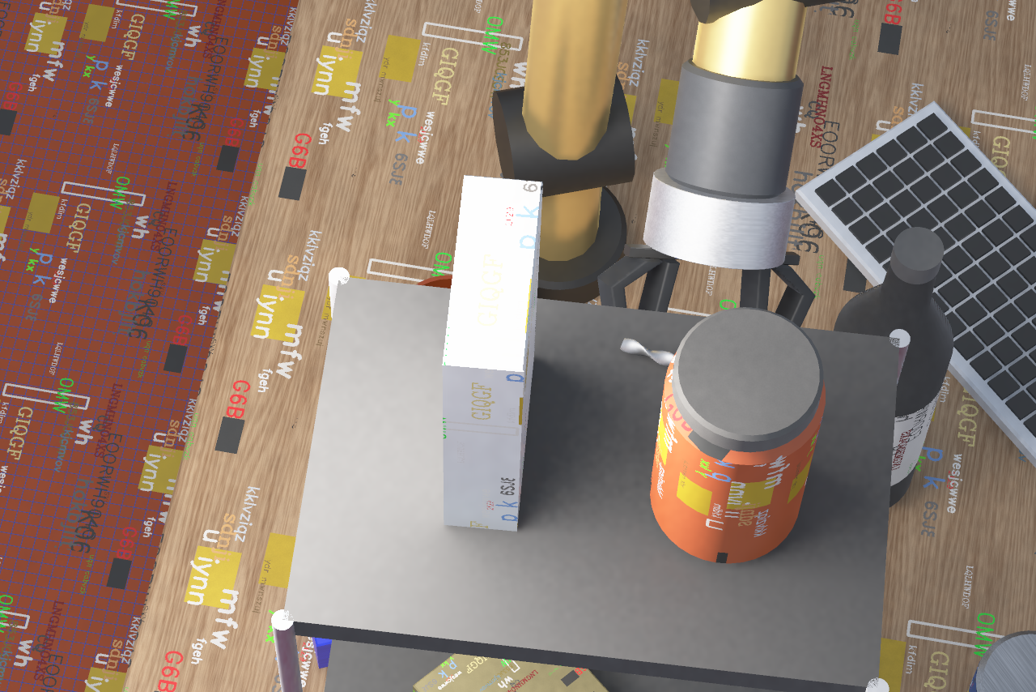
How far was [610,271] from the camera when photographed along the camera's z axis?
1659 mm

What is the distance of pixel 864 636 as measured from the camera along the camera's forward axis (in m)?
1.393

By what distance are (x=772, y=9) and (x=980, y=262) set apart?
530mm

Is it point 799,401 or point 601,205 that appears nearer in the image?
point 799,401

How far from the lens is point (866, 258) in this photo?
2090mm

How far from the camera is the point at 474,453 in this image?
134.2 cm

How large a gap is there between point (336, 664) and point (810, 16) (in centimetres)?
75.9

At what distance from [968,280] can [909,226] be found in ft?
0.195

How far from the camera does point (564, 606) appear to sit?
139.7cm

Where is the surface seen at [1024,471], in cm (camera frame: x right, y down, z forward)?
(34.8, 8.6, 203.1)

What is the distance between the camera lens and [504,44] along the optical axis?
2.185 metres

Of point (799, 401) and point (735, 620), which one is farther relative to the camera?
point (735, 620)

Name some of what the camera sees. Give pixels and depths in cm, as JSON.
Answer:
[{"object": "box", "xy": [490, 351], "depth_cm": 126.9}]

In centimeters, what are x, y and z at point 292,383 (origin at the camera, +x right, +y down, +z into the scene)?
(-15.7, 2.6, 205.2)

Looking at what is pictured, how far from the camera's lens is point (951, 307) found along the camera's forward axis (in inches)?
81.64

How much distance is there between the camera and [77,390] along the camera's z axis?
2.914 meters

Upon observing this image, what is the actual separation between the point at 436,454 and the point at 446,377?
16.1 centimetres

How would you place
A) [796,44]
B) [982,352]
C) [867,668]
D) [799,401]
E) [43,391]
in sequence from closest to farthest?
[799,401] → [867,668] → [796,44] → [982,352] → [43,391]
